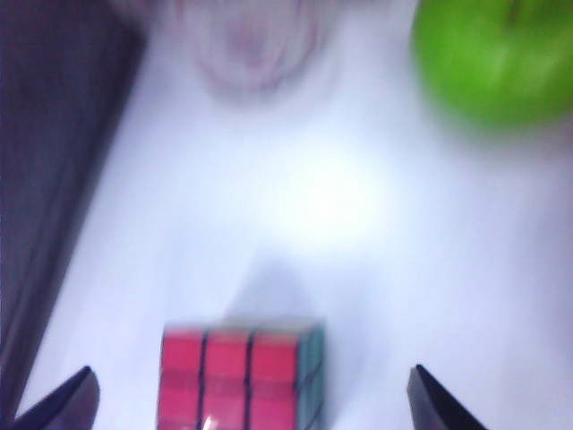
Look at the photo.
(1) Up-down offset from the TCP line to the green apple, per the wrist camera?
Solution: 5.2 centimeters up
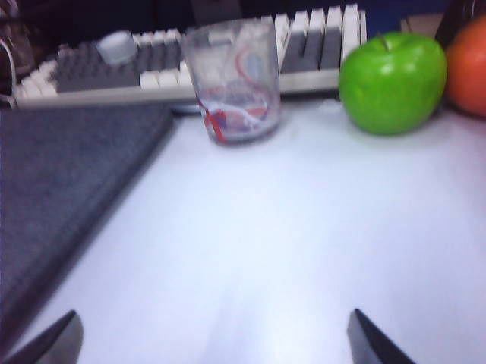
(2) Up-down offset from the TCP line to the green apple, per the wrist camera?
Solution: 1.6 centimeters up
